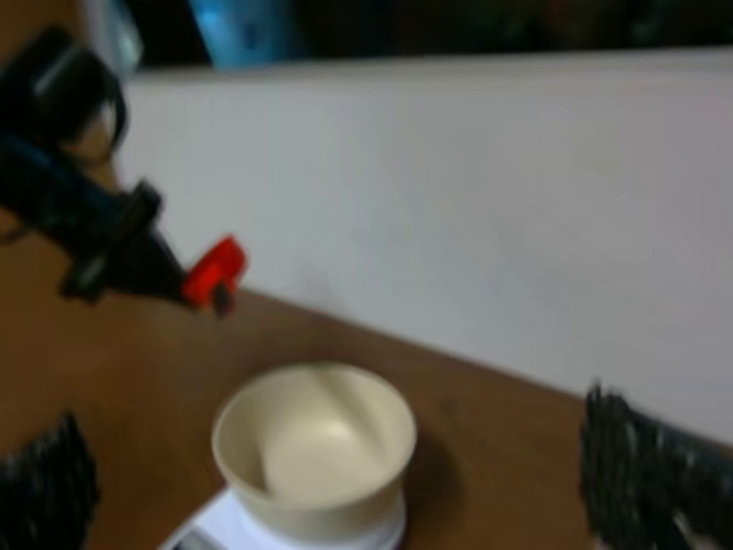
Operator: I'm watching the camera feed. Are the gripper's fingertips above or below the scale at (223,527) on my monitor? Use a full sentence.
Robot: In the 2D image, the gripper's fingertips are above the scale at (223,527).
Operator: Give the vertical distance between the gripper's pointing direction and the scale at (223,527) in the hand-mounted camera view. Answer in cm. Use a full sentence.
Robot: In the tool frame, the scale's up/down displacement from the approach line is 30 centimeters down.
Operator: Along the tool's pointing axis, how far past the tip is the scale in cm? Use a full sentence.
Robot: The gripper's remaining advance to be level with the scale is 22 centimeters.
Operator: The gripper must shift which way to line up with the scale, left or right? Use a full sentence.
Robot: The side of the gripper that the scale is on is the left.
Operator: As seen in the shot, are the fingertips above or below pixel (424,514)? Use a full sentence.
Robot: In the shot, the fingertips are above pixel (424,514).
